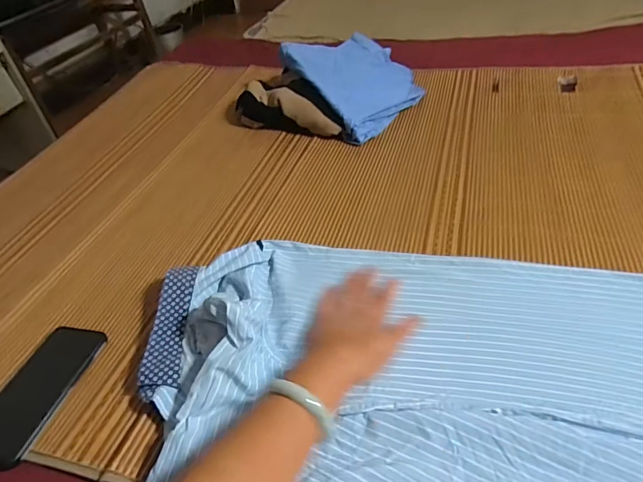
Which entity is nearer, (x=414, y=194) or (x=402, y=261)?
(x=402, y=261)

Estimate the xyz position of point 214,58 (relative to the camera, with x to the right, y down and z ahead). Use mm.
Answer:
(-322, -551, 1286)

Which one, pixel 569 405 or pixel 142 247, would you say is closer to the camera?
pixel 569 405

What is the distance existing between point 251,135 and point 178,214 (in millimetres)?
263

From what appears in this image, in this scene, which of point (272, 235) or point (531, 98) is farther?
point (531, 98)

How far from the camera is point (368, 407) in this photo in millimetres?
422

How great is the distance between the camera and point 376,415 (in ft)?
1.364

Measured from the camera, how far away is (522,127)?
81.1 centimetres

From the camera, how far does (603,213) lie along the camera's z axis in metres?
0.627

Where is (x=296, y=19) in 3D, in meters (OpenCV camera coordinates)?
(-0.084, -0.732, 1.409)

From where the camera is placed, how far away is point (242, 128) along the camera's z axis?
35.89 inches

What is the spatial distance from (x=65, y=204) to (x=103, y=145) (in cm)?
19.1

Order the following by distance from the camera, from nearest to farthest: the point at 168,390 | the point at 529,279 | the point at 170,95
the point at 168,390 < the point at 529,279 < the point at 170,95

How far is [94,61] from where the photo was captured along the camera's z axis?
2.046 metres

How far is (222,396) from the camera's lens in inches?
16.60

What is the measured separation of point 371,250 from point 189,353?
0.276 meters

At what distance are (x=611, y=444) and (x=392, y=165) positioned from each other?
0.510m

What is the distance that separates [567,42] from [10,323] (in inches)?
53.23

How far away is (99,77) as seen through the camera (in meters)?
2.125

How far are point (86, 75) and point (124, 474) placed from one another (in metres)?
2.135

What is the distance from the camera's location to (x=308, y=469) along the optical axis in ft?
1.257

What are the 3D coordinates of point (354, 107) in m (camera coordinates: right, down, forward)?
(0.064, -0.260, 0.830)

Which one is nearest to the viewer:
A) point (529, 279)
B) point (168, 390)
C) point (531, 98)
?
point (168, 390)
